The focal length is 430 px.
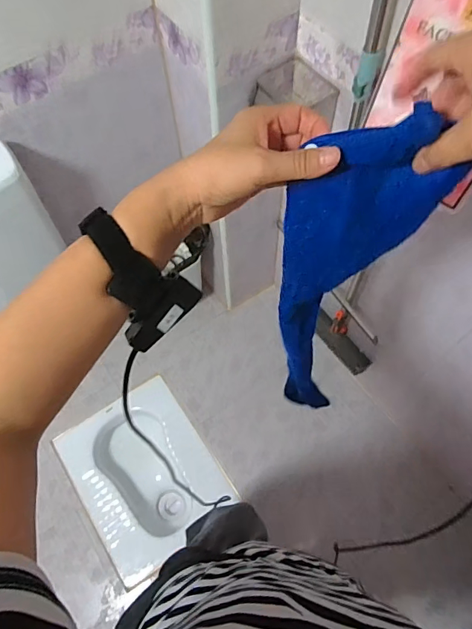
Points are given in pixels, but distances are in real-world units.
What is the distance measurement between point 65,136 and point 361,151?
77.9 centimetres

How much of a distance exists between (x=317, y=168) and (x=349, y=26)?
0.588m

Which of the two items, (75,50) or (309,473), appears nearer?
(75,50)

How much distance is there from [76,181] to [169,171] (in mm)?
767

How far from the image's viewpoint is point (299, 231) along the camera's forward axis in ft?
1.230

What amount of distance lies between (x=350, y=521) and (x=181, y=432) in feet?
1.900

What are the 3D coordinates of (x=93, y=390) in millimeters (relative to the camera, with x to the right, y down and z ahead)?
(-484, 259, 1446)

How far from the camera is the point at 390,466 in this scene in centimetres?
134.6

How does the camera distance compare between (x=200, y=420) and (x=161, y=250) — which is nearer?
(x=161, y=250)

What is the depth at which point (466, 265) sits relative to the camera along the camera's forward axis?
0.783 meters

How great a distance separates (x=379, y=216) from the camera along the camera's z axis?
346 millimetres

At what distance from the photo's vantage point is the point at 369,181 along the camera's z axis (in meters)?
0.324

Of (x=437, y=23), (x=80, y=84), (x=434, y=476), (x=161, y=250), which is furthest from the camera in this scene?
(x=434, y=476)

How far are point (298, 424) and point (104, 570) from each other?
717mm

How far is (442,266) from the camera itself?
831 millimetres

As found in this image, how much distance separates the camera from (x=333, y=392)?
145.5 cm

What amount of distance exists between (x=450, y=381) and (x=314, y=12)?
0.832 meters

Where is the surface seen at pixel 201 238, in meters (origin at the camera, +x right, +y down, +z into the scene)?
(-0.100, -0.219, 1.260)

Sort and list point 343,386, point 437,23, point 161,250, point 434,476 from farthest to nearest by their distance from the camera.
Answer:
point 343,386, point 434,476, point 437,23, point 161,250

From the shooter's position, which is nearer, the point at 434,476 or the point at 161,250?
the point at 161,250

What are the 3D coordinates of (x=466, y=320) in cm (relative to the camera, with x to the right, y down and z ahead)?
(45.1, 1.3, 86.4)

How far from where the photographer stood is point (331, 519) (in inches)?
50.35

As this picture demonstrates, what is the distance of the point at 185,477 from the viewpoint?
135.0 centimetres
